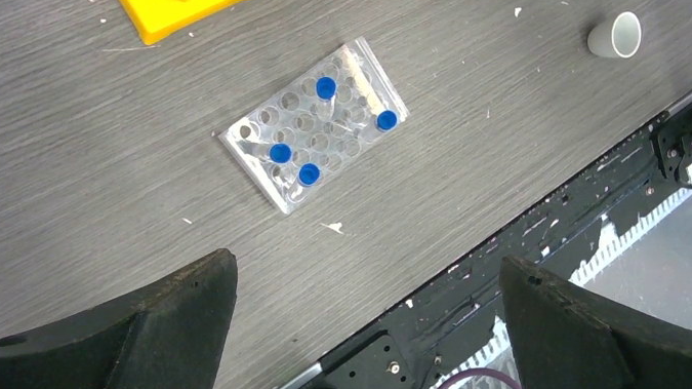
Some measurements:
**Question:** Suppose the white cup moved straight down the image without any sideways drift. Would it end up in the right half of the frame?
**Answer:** yes

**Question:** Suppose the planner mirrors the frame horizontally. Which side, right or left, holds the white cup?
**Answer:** left

